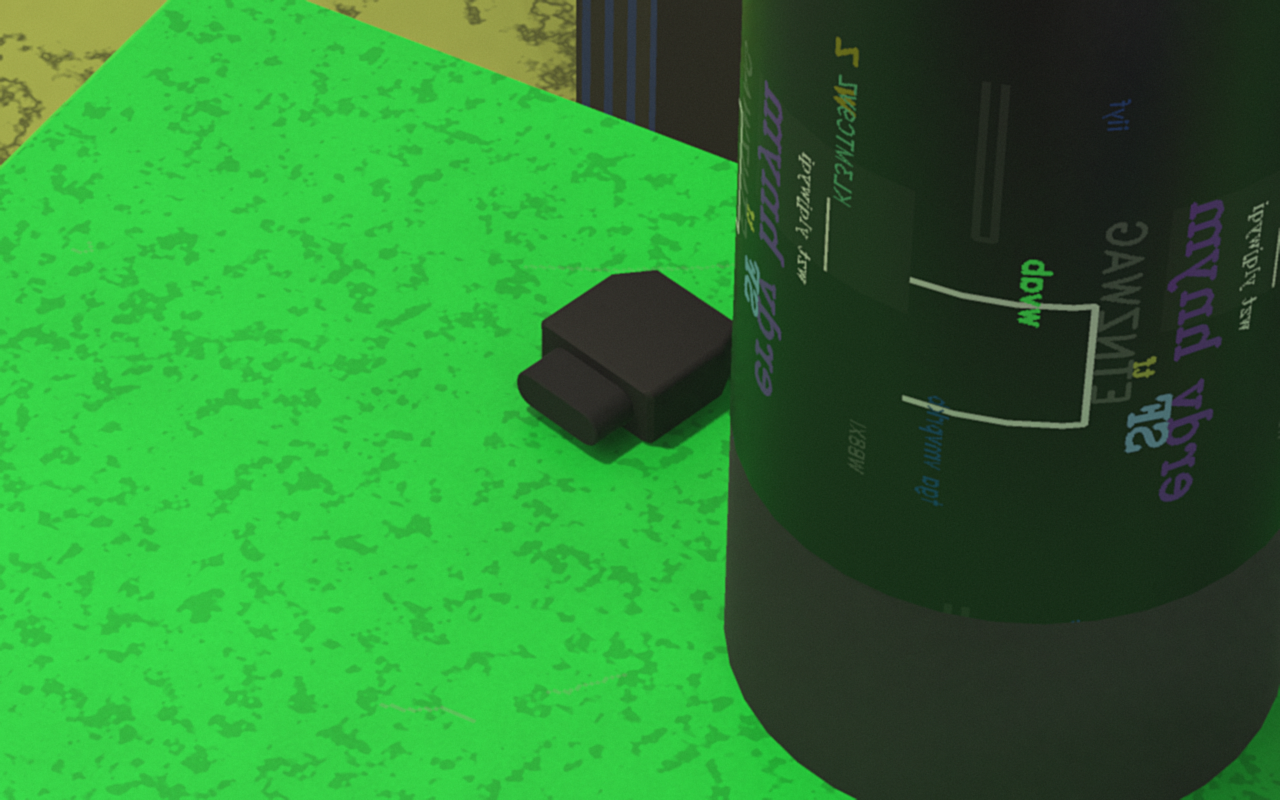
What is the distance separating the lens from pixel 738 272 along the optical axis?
26.04 inches

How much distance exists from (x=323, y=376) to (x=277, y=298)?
1.8 cm

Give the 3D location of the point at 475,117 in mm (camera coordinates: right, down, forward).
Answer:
(-25, -42, 788)

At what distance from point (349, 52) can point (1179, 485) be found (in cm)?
19.9

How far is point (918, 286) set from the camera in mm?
624

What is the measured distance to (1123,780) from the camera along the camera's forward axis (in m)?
0.681

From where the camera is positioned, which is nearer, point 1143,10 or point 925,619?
point 1143,10

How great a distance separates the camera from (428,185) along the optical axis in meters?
0.777

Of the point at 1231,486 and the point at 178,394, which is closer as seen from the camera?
the point at 1231,486

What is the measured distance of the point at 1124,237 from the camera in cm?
61.3

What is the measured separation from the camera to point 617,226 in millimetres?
771

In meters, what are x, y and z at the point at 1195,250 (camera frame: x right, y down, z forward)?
(0.065, -0.018, 0.618)

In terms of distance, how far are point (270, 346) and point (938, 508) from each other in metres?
0.139

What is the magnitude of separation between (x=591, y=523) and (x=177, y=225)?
0.283 ft

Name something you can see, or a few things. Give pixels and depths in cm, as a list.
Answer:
- plug (629, 359): 73.6 cm

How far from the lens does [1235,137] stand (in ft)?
1.996

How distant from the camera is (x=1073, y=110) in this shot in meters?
0.599

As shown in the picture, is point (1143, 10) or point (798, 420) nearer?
point (1143, 10)
